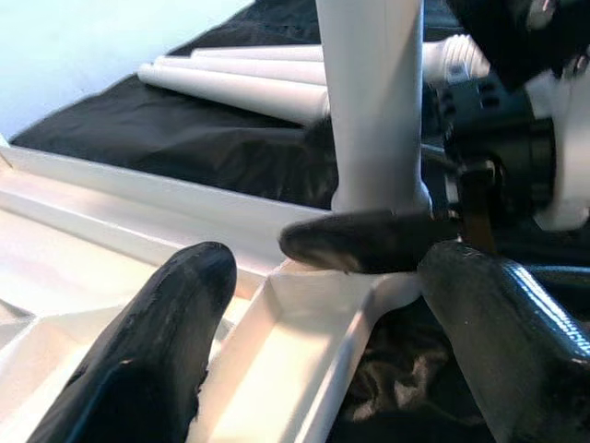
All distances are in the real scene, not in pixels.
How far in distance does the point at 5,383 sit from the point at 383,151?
0.677ft

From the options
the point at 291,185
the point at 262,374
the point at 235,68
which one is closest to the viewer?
the point at 262,374

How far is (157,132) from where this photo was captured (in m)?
0.361

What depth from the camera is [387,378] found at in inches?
6.09

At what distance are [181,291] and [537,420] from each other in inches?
2.57

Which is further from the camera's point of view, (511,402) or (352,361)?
(352,361)

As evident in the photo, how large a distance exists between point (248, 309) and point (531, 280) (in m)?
0.109

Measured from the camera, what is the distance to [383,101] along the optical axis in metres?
0.143

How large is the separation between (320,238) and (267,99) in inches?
8.40

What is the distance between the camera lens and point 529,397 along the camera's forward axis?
0.063m

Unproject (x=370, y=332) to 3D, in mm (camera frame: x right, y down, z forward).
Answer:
(31, 50, 167)

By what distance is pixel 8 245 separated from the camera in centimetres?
26.3

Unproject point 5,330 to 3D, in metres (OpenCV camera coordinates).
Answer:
(-0.153, 0.057, 0.195)

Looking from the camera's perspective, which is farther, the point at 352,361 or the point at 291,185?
the point at 291,185

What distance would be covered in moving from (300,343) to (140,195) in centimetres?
17.2

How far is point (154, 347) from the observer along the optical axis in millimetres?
61

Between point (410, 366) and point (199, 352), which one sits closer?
point (199, 352)

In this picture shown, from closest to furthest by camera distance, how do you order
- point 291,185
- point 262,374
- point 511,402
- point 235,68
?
point 511,402 → point 262,374 → point 291,185 → point 235,68

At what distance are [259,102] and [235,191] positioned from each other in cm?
12.4

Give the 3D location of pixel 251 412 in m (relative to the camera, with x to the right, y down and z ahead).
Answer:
(-0.018, 0.071, 0.139)

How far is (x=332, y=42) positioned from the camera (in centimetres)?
13.9

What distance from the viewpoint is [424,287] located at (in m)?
0.104

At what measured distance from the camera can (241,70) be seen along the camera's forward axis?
378mm
